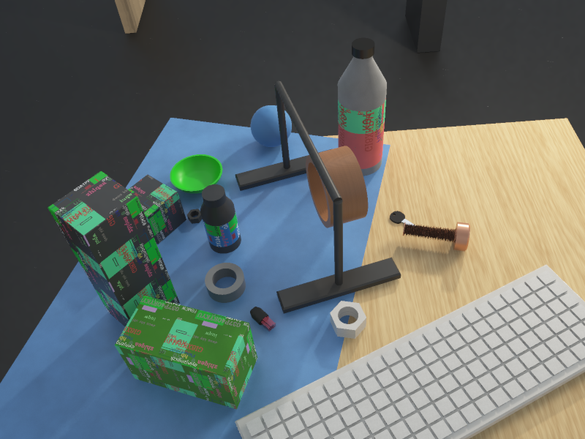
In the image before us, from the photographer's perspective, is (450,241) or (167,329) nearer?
(167,329)

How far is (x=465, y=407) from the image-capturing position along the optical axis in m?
0.603

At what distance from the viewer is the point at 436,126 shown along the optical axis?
1.848m

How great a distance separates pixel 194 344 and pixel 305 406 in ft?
0.456

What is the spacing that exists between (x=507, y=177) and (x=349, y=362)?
389mm

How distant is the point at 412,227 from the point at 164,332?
35.5cm

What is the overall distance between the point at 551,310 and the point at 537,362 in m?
0.077

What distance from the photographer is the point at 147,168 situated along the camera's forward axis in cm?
91.5

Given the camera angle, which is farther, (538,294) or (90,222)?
(538,294)

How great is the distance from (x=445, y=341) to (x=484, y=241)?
0.587 ft

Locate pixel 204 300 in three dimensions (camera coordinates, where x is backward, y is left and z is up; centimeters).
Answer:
(-73.8, 11.5, -10.5)

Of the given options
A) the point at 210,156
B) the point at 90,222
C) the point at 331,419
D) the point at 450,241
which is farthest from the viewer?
the point at 210,156

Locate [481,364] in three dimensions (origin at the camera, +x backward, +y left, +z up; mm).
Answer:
(-634, -212, -163)

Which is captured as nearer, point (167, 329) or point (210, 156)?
point (167, 329)

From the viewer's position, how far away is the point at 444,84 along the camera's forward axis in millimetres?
1995

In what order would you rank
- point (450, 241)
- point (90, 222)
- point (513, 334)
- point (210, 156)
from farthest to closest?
point (210, 156)
point (450, 241)
point (513, 334)
point (90, 222)

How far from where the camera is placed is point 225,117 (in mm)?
1958

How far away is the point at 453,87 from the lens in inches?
77.98

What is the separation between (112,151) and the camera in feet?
6.172

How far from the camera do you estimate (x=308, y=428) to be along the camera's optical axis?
604 millimetres

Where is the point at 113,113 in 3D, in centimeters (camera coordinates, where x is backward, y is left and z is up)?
(-202.0, 63.9, 38.0)

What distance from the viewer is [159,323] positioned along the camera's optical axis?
62.4 cm

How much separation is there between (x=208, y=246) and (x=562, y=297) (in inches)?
18.25
